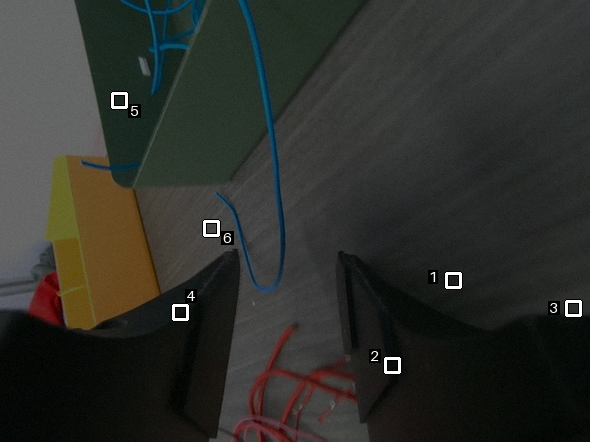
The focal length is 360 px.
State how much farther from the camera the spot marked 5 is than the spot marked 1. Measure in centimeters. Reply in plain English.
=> Measured from the camera, the spot marked 5 sits behind the spot marked 1 by 9.0 cm.
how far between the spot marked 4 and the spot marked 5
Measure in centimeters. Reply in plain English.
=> Measured point to point, the spot marked 4 and the spot marked 5 are 17.6 cm apart.
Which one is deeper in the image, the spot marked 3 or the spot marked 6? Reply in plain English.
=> Between the spot marked 6 and the spot marked 3, the more distant from the lens is the spot marked 6.
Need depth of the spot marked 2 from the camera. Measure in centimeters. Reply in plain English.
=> In camera coordinates, the spot marked 2 has a depth of 7.4 cm.
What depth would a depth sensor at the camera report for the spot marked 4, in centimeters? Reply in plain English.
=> Measured from the camera, the spot marked 4 is 8.3 cm away.
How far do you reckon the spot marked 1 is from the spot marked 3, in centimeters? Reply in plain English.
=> The 3D distance between the spot marked 1 and the spot marked 3 comes to 3.4 cm.
